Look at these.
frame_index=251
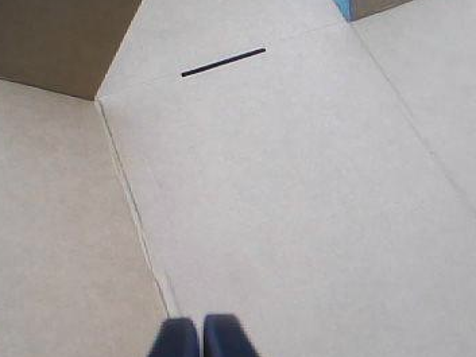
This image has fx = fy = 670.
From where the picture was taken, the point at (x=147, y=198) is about 0.392 m away.
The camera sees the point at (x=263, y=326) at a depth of 0.346 m.
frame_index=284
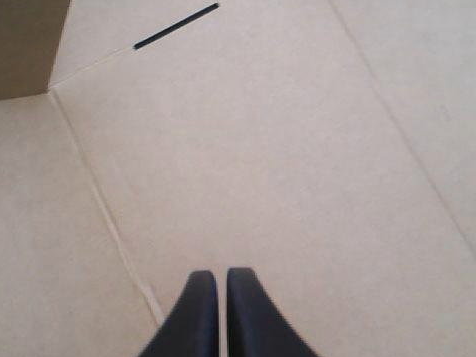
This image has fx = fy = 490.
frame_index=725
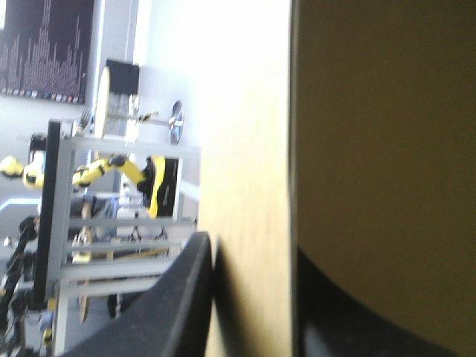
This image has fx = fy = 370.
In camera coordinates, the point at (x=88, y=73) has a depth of 4.694 m.
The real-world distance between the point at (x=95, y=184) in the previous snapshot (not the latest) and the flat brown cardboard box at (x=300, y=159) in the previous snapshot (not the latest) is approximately 0.128 m.
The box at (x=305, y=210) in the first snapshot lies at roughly 0.384 m from the camera.
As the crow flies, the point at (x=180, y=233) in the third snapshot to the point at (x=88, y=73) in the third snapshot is 2.711 m.
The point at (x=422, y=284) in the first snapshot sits 0.357 m from the camera.
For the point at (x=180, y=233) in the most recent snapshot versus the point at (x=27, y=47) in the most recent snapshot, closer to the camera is the point at (x=180, y=233) in the most recent snapshot.
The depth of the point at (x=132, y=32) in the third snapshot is 4.826 m.
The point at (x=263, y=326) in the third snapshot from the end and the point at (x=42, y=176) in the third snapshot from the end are 0.141 m apart.
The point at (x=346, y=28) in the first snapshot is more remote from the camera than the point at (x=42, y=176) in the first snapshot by 0.116 m.
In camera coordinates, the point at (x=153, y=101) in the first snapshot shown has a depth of 0.436 m.
